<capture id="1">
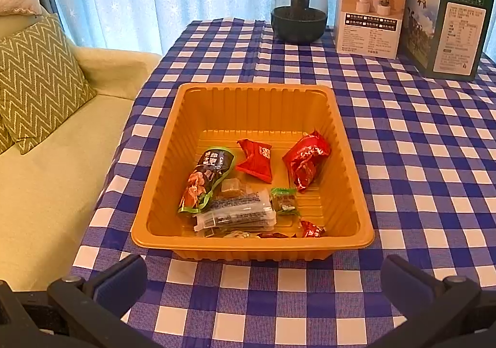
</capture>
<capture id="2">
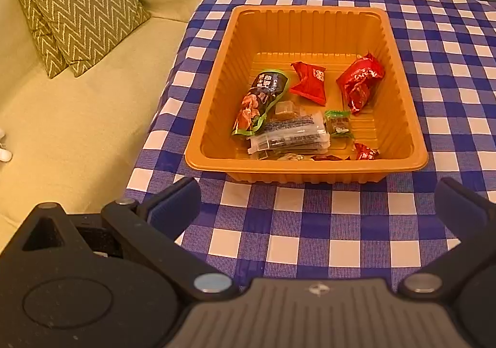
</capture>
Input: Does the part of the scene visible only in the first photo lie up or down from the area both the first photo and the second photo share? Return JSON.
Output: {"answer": "up"}
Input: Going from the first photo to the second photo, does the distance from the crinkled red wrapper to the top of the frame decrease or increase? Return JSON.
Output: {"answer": "decrease"}
